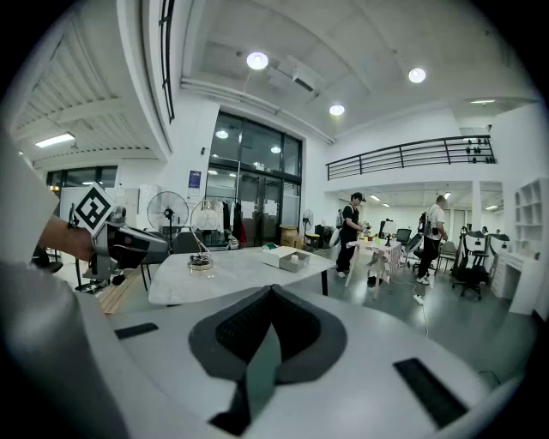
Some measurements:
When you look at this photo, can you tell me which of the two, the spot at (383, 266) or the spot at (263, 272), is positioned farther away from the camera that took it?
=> The spot at (383, 266).
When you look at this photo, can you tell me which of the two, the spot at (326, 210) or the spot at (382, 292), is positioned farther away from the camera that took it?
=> The spot at (326, 210).
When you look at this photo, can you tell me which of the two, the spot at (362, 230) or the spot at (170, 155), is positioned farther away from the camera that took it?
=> The spot at (170, 155).
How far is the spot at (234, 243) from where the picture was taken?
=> About 3.30 meters.
